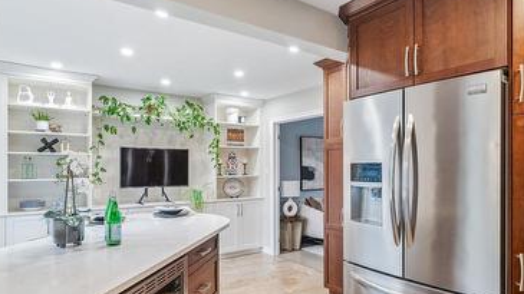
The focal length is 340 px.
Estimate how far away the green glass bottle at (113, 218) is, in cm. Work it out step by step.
Endpoints: (113, 196), (113, 245)
True size ≈ 28.1 cm
Size in pixels = 245 - 196 = 49 px
Depth = focal length · true size / size in pixels = 340 · 28.1 / 49 = 195.0 cm
